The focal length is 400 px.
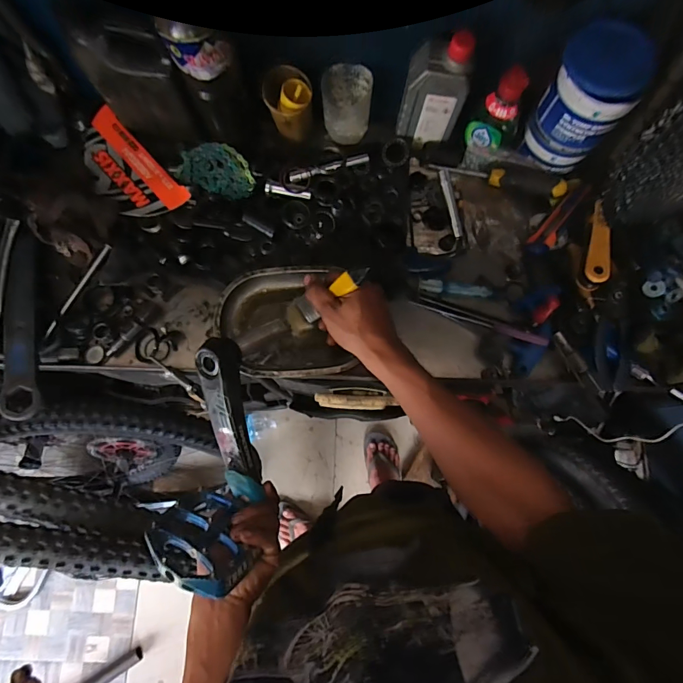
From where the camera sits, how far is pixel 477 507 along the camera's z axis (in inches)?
15.35

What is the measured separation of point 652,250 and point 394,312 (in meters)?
0.352

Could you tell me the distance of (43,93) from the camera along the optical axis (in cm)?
56.6

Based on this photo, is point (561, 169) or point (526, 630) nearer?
point (526, 630)

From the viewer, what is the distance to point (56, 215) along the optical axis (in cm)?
55.4

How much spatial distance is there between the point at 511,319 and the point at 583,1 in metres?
0.383

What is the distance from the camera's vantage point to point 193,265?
0.589m

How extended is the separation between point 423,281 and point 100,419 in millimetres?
651

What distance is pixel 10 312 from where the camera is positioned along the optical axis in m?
0.534

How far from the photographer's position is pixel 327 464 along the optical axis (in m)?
1.361

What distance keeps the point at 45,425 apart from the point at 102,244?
381mm

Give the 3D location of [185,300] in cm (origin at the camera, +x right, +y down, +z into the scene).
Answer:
(-23.0, -6.1, 60.0)

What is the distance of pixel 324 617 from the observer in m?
0.324

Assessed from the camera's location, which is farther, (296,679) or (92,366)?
(92,366)

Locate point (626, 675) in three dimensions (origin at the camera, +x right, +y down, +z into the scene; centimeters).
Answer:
(12.3, 14.4, 17.5)

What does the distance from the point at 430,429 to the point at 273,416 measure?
1.006m

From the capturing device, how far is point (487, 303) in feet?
1.935

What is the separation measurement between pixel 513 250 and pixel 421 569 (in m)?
0.452

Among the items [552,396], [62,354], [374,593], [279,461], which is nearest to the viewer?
[374,593]

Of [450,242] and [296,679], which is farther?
[450,242]

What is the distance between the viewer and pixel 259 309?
589 millimetres

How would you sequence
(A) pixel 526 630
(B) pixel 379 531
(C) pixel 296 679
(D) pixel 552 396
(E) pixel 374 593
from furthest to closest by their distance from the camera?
(D) pixel 552 396 → (B) pixel 379 531 → (E) pixel 374 593 → (C) pixel 296 679 → (A) pixel 526 630

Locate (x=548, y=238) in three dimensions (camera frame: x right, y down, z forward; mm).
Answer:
(297, -149, 582)
